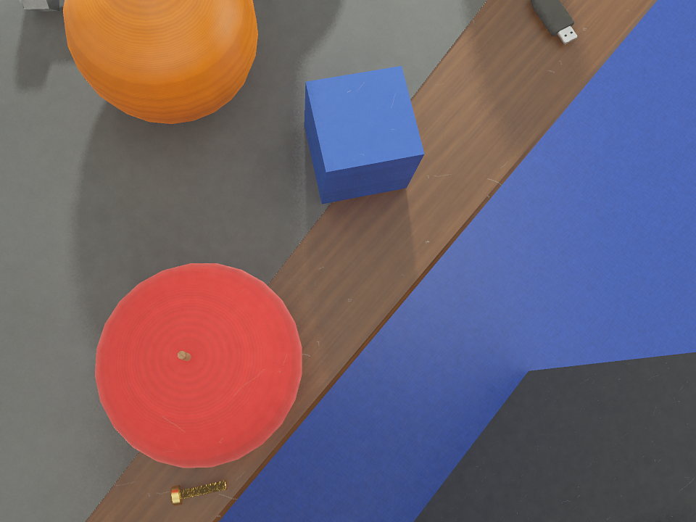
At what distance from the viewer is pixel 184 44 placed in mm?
234

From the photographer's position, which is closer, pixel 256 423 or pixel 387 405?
pixel 256 423

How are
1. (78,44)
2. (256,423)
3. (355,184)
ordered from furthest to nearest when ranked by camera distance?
(355,184), (78,44), (256,423)

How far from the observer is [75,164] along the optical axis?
0.936 ft

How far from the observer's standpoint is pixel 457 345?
1172mm

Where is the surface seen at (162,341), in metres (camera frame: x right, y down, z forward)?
(-0.060, 0.026, 0.205)

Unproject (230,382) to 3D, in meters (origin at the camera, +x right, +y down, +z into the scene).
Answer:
(-0.038, 0.039, 0.206)

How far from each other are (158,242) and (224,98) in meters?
0.07

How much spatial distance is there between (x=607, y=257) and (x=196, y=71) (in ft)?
3.74

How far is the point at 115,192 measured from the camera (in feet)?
0.93

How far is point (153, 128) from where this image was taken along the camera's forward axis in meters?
0.29

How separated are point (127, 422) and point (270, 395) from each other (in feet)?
0.16

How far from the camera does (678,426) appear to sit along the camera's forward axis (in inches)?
23.81

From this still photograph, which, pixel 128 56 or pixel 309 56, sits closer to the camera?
pixel 128 56

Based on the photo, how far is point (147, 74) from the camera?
9.33 inches

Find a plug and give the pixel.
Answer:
(555, 19)

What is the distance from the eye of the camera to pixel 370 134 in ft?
0.83

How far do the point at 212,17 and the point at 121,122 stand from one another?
8.1 centimetres

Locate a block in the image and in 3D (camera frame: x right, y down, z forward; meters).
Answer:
(362, 133), at (0.006, -0.051, 0.254)
